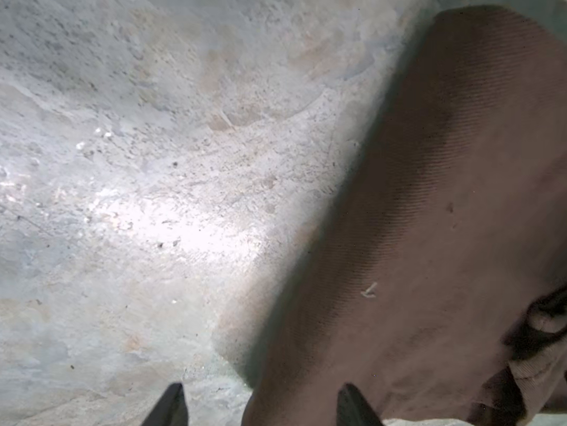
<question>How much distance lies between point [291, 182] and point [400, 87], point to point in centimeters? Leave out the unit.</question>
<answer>6.1</answer>
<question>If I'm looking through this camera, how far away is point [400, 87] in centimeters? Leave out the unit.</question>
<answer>15.6</answer>
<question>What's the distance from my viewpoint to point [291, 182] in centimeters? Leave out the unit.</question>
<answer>16.2</answer>
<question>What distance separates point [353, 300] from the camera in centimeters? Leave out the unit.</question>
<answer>17.0</answer>
